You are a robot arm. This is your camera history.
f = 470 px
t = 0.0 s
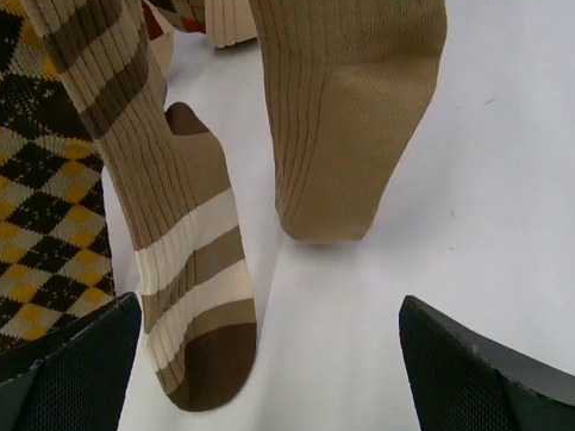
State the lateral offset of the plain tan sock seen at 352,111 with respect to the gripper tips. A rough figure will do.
34 mm right, more or less.
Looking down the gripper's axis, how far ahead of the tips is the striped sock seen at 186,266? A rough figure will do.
61 mm in the pointing direction.
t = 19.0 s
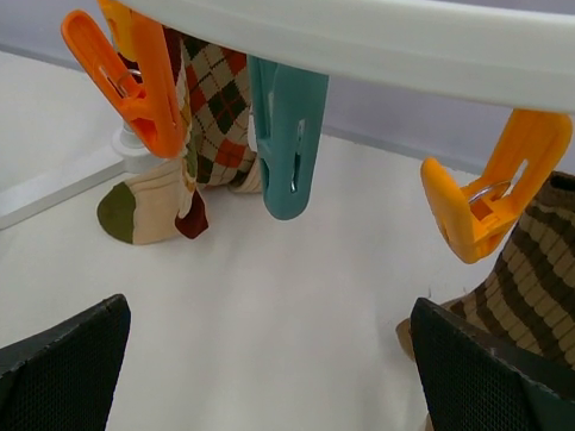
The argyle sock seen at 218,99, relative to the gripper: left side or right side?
It's left for the argyle sock seen at 218,99.
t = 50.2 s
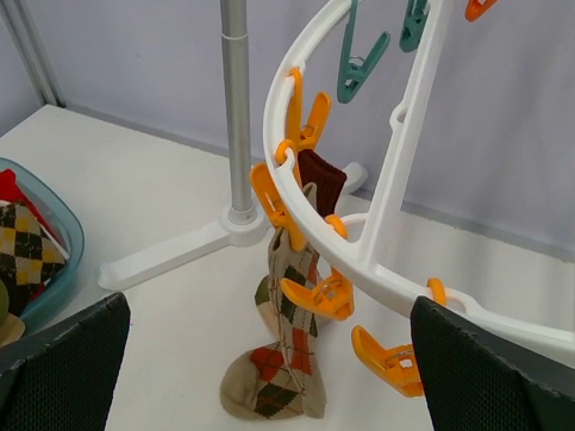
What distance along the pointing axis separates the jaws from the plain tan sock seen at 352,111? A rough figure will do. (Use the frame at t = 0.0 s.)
About 89 mm.
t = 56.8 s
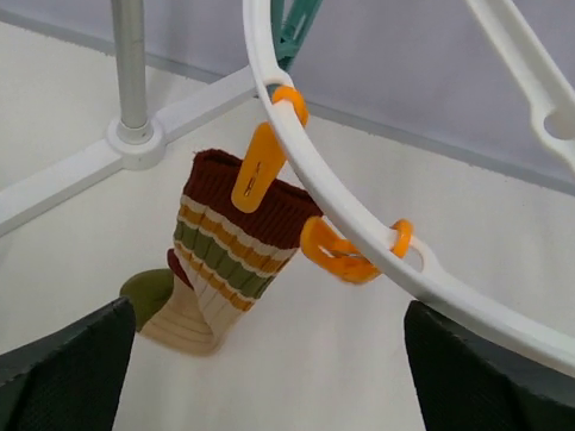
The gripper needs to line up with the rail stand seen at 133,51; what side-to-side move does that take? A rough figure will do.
112 mm left or so.
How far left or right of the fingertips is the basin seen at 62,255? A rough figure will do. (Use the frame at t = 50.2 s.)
212 mm left, roughly.
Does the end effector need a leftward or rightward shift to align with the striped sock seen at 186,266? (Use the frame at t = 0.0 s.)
My answer: left.
